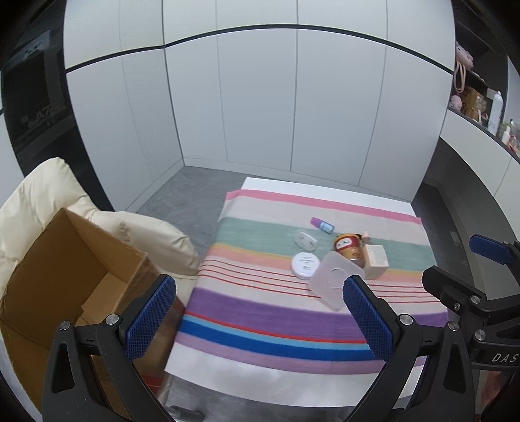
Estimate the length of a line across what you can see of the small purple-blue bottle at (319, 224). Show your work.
True span ≈ 5.9 cm
Opposite edges: (310, 219), (333, 231)
Span in pixels = sqrt((333 - 310)^2 + (231 - 219)^2) = 26 px
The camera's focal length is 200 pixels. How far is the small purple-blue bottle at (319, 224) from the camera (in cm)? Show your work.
Distance = focal length * true span / span in pixels = 200 * 5.9 / 26 = 45.4 cm
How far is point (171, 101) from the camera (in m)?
1.182
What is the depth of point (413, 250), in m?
0.384
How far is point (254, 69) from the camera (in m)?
0.896
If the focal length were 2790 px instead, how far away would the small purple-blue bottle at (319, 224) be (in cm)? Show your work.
Distance = focal length * true span / span in pixels = 2790 * 5.9 / 26 = 633.1 cm
